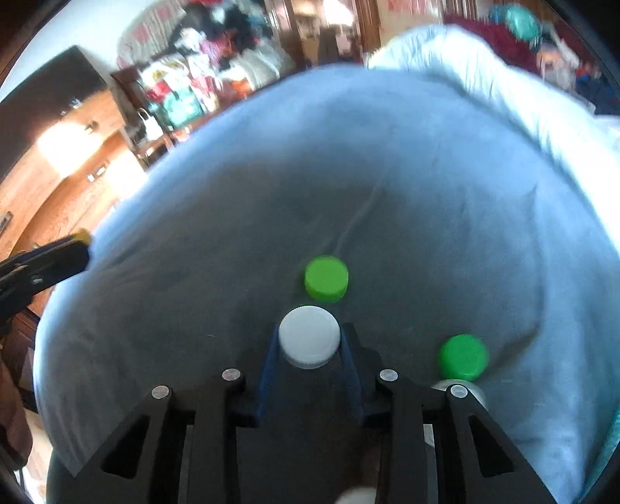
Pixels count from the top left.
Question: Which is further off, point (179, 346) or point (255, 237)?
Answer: Point (255, 237)

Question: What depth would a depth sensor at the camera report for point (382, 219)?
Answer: ~20.0 cm

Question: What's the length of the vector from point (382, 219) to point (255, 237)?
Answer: ~11.5 cm

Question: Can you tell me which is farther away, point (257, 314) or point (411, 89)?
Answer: Point (411, 89)

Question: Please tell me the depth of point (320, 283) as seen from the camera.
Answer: ~15.2 cm

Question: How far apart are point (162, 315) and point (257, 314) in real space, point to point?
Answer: ~9.0 cm

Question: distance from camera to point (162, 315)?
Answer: ~17.6 cm

